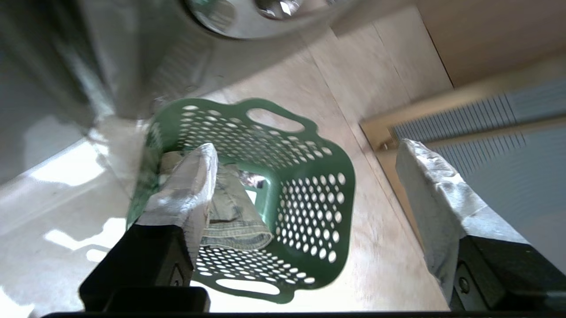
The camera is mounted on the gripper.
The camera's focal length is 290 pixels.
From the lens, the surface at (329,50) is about 109 cm away.
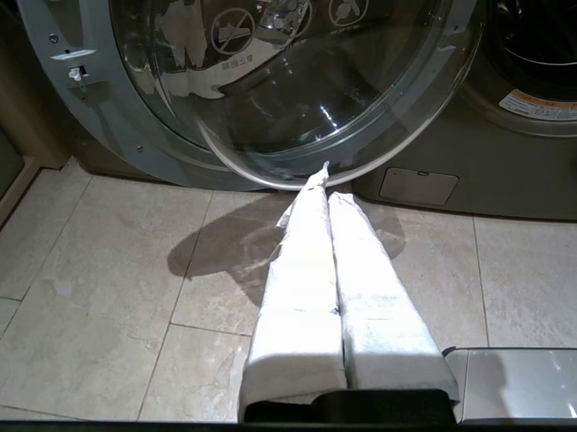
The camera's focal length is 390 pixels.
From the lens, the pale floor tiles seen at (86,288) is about 91 cm away.
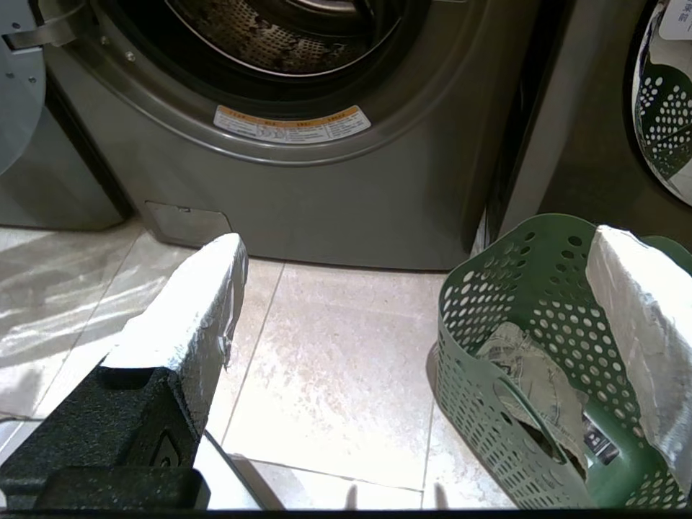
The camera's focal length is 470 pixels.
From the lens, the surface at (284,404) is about 83 cm away.
